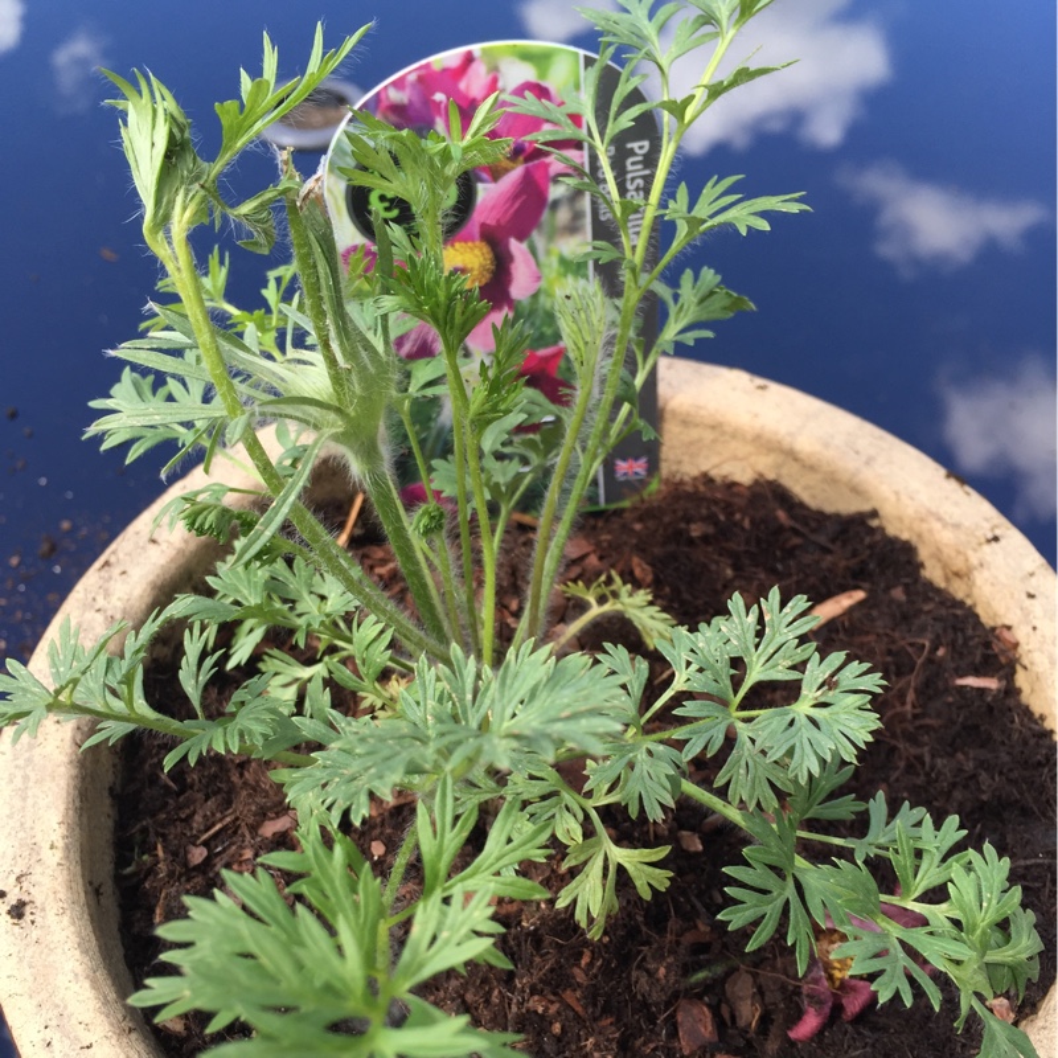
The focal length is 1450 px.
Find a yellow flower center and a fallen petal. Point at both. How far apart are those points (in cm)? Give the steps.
Yellow flower center: at (829, 960), depth ≈ 31.0 cm
Fallen petal: at (813, 1004), depth ≈ 30.3 cm
Offset in the image plane ≈ 0.8 cm
Depth offset = 31.0 - 30.3 = 0.7 cm
Distance = √(offset in the image plane² + depth offset²) = √(0.8² + 0.7²) = 1.1 cm
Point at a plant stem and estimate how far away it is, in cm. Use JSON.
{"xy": [255, 448], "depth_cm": 26.2}
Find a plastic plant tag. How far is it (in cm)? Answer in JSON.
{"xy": [512, 212], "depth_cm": 36.5}
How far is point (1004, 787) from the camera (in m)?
0.339
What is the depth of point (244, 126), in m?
0.248
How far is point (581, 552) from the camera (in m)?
0.396
